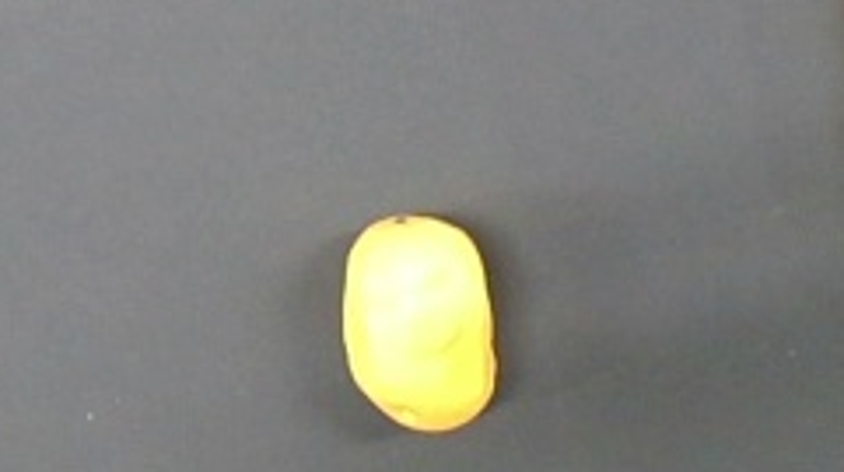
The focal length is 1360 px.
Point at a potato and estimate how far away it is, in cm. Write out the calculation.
Location: (425, 323)
Endpoints: (420, 215), (420, 431)
Span in pixels = 431 − 215 = 216 px
True span ≈ 8.8 cm
Depth = focal length × true span ÷ span in pixels = 1360 × 8.8 ÷ 216 = 55.4 cm
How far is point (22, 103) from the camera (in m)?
0.561
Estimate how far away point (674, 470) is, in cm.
59.8
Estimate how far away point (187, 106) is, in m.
0.563
